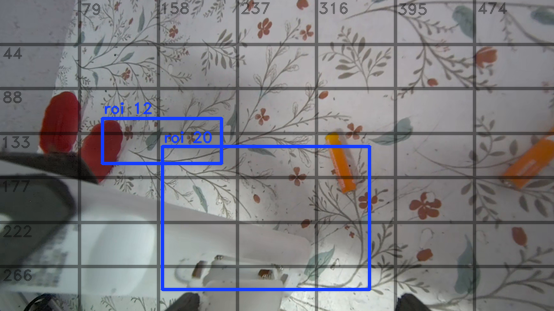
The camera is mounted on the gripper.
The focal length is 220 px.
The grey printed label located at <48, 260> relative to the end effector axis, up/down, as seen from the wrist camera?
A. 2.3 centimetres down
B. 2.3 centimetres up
B
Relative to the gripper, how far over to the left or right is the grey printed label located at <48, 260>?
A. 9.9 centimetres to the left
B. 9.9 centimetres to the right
A
